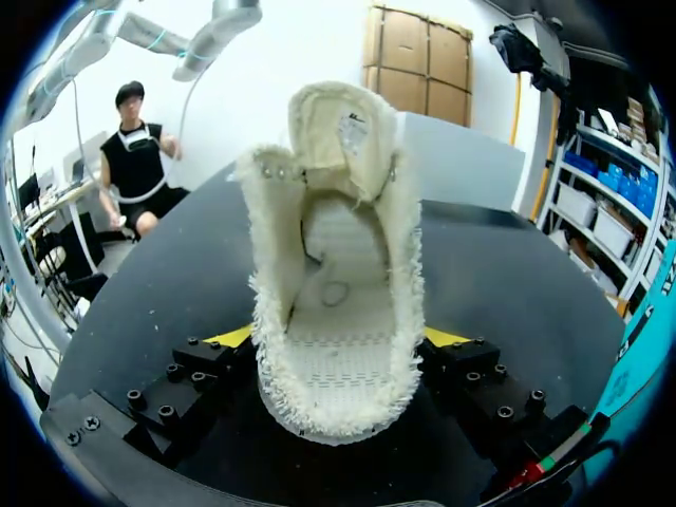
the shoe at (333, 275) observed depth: 16 cm.
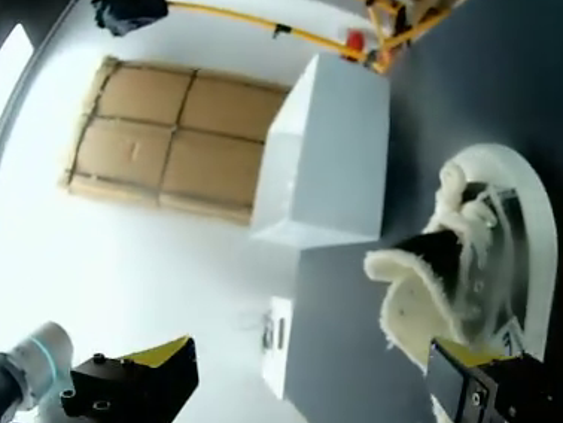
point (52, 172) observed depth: 144 cm.
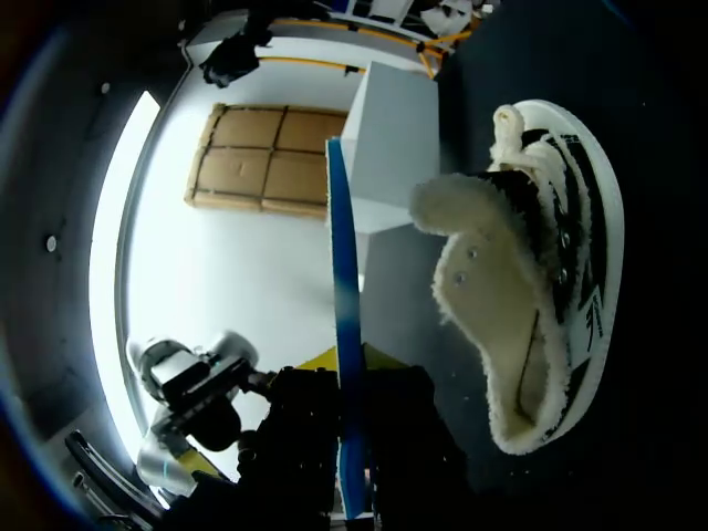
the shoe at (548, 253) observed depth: 6 cm.
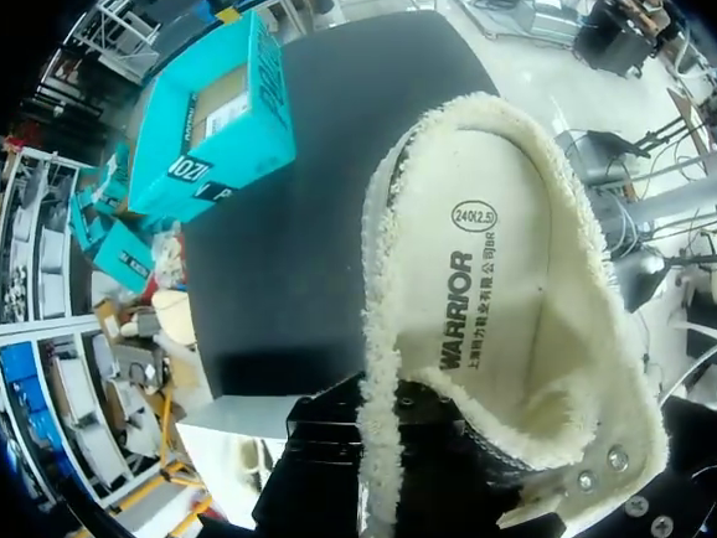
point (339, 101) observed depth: 41 cm.
